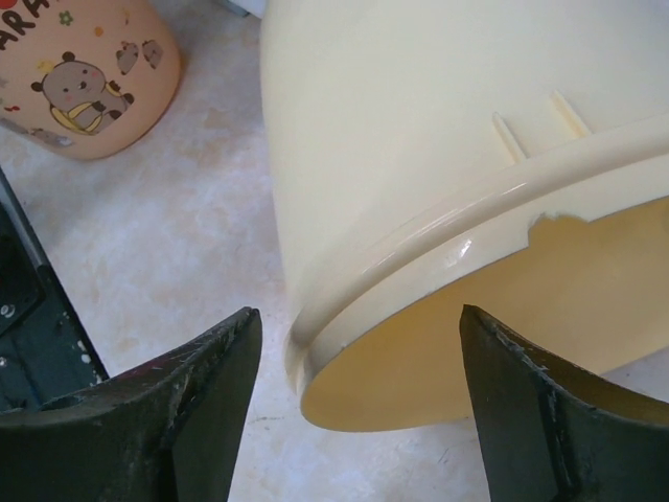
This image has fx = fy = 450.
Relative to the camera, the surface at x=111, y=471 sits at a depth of 6.6 centimetres.
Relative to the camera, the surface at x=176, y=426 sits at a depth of 8.7 centimetres.
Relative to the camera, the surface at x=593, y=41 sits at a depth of 10.7 centimetres.
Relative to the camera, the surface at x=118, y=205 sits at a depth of 52.2 centimetres.
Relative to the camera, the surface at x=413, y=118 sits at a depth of 12.3 centimetres.
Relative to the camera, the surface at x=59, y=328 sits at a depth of 48.1 centimetres.
